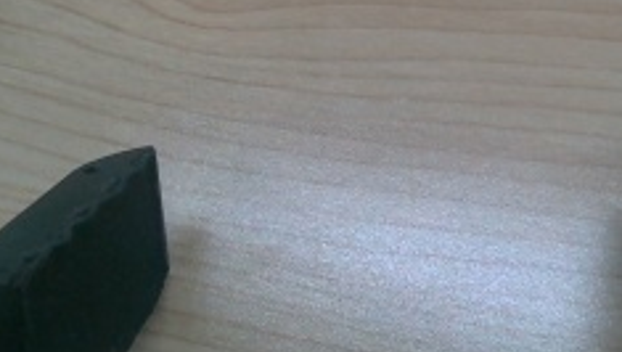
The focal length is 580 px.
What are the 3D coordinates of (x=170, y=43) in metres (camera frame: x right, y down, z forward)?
(-0.030, -0.029, 0.126)

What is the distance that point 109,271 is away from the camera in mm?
75

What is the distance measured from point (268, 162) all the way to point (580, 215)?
0.197ft

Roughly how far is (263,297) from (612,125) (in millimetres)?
76

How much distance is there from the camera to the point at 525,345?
0.096m

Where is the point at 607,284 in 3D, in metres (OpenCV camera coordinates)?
(0.053, 0.019, 0.098)

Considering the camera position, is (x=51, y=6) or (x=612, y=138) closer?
(x=612, y=138)

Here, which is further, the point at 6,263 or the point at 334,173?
the point at 334,173

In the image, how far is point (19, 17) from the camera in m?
0.132

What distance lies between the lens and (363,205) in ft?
0.354

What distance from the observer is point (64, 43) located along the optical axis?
128mm

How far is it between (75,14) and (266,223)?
0.219 ft

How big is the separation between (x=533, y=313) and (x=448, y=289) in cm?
1.5

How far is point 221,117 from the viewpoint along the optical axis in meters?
0.118

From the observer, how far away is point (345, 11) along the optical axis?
0.126 metres

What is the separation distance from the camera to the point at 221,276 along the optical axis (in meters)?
0.105

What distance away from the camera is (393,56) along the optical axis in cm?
12.0

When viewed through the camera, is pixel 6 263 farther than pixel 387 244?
No

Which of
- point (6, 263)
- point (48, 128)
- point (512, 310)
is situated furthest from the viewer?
point (48, 128)

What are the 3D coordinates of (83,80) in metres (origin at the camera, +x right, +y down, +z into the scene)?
(-0.047, -0.020, 0.124)

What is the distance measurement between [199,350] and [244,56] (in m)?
0.059

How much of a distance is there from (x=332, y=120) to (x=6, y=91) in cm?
6.8

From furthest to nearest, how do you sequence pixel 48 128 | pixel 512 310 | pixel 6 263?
1. pixel 48 128
2. pixel 512 310
3. pixel 6 263
